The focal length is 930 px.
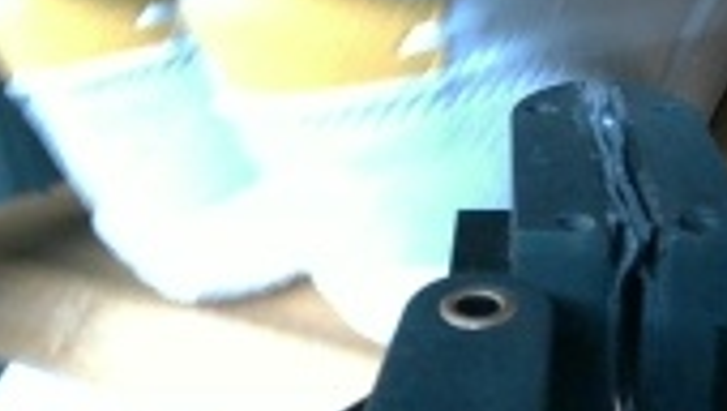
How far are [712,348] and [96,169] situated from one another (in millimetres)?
120

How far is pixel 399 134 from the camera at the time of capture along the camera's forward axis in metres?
0.105

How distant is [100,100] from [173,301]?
0.185 ft

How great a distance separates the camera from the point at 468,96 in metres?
0.101

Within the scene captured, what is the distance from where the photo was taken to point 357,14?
10.7 centimetres

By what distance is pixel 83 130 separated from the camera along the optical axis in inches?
6.34

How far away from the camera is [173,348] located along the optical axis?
190 millimetres

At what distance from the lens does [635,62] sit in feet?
0.428

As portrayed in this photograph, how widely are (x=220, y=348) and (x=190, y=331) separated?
1.2cm

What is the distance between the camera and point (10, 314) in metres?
0.231

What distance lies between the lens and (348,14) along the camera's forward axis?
0.107 metres

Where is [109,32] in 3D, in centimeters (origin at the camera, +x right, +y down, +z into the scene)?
(-3.9, -2.8, 15.2)

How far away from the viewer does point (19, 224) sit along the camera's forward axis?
25.8 cm

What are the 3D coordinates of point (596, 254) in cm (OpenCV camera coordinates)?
(1.9, 0.4, 7.5)

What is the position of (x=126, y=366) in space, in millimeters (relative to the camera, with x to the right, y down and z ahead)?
(-45, 30, 195)
